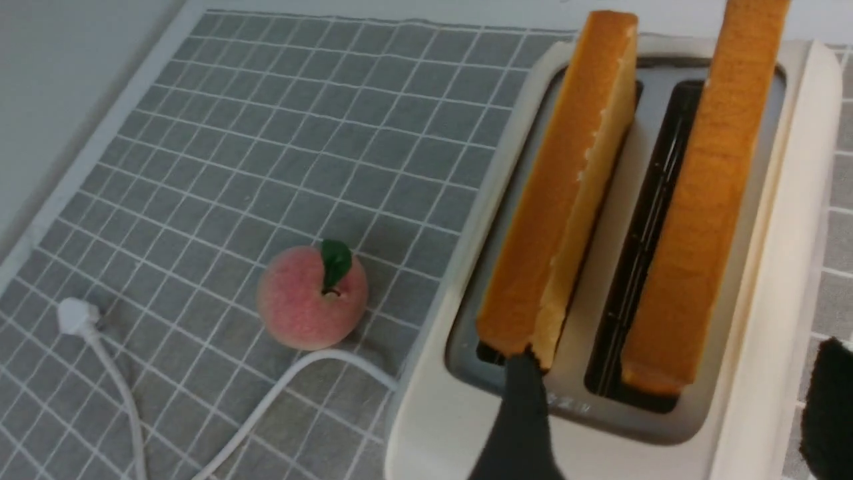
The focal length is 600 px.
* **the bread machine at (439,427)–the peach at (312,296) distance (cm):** 22.6
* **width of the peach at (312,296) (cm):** 7.9
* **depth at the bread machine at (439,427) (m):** 0.217
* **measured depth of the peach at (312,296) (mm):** 422
